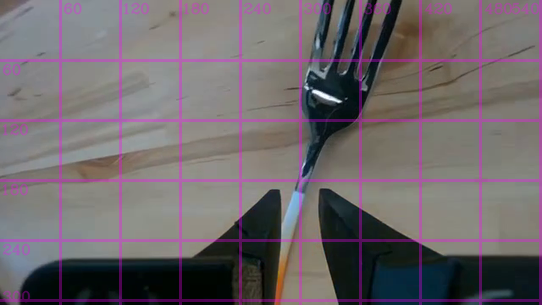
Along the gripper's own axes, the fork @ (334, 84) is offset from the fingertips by 1.3 centimeters to the right, 4.3 centimeters up and 1.6 centimeters forward.
